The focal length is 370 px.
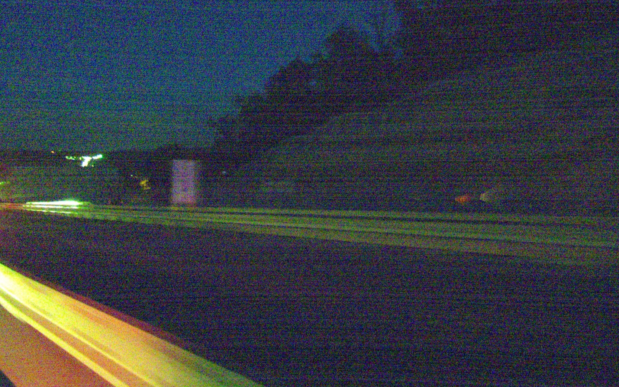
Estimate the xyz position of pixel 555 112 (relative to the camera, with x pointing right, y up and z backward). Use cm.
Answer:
(2586, 832, -4057)

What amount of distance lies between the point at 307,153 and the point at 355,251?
168 ft

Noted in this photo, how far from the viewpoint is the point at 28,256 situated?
9583mm

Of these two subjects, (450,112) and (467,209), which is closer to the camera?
(467,209)

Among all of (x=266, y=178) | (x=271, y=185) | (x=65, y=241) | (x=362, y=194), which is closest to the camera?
(x=65, y=241)

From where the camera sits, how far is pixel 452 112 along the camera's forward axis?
47.0 metres

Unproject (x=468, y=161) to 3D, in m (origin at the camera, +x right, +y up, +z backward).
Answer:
(18.94, 3.66, -45.27)

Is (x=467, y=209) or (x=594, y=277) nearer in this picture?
(x=594, y=277)

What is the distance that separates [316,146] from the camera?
5955 centimetres

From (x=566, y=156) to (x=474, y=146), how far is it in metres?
8.89

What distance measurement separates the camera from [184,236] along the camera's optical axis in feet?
44.5

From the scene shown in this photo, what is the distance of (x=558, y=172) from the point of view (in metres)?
39.7

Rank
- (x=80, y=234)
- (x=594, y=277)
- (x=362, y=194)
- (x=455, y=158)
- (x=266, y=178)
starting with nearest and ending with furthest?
1. (x=594, y=277)
2. (x=80, y=234)
3. (x=455, y=158)
4. (x=362, y=194)
5. (x=266, y=178)

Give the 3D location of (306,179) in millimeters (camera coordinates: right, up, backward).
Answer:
(-479, 2136, -59159)

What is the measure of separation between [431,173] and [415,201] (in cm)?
520

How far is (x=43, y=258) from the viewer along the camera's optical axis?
901cm

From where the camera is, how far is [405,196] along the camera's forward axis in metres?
44.9

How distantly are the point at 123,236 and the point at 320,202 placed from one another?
1554 inches

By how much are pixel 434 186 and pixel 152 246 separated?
41389 millimetres

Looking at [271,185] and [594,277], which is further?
[271,185]

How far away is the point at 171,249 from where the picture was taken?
10.4 m

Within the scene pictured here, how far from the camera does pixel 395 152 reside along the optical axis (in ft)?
167

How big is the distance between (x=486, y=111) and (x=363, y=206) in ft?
59.2
